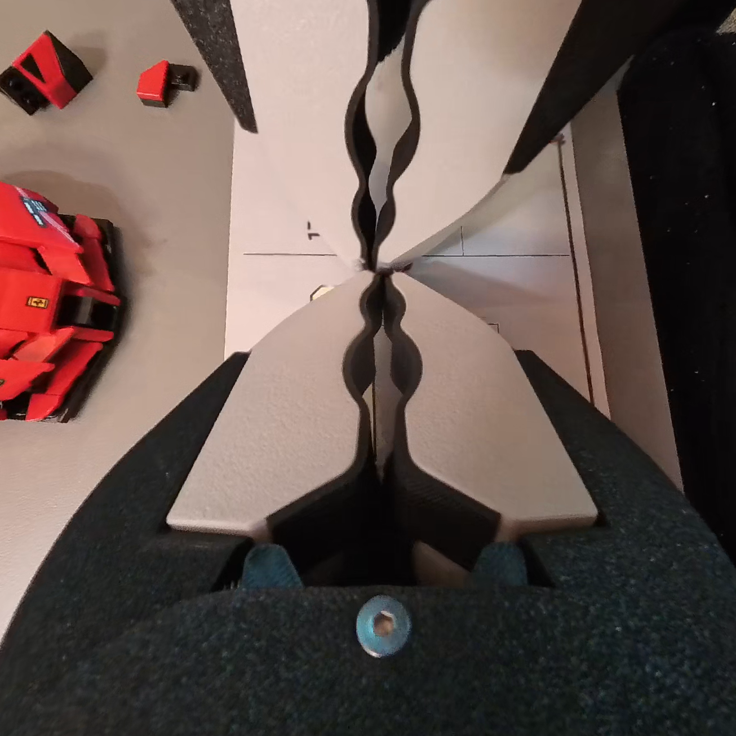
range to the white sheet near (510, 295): 0.155 m
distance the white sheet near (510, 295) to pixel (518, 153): 0.069 m
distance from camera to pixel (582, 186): 0.160 m
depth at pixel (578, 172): 0.161 m
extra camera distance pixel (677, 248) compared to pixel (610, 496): 0.097 m
